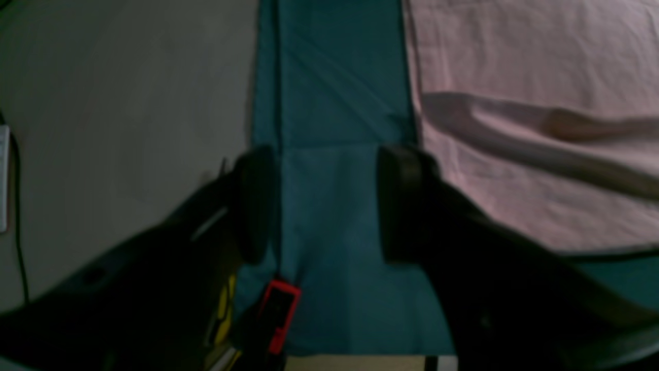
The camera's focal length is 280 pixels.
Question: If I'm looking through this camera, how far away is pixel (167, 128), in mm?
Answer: Around 297 mm.

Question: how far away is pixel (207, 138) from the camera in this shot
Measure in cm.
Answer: Roughly 29 cm.

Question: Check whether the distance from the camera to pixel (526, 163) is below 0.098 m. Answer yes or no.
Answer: No.

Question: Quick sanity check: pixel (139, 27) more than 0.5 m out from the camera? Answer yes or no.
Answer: No.

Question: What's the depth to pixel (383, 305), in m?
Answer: Looks like 0.24 m.

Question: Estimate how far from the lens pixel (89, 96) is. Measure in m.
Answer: Around 0.32 m.

